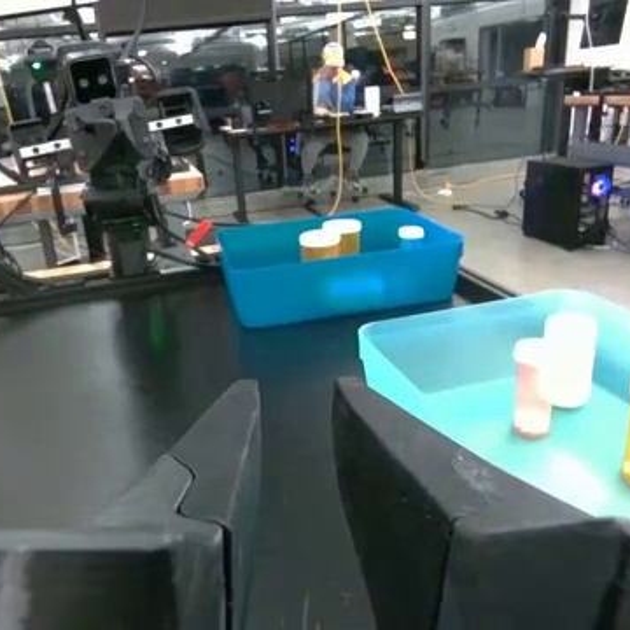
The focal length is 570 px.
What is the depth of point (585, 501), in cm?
32.2
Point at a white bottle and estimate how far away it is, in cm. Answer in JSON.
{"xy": [567, 326], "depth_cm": 39.5}
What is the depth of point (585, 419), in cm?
39.0
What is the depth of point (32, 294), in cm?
72.0
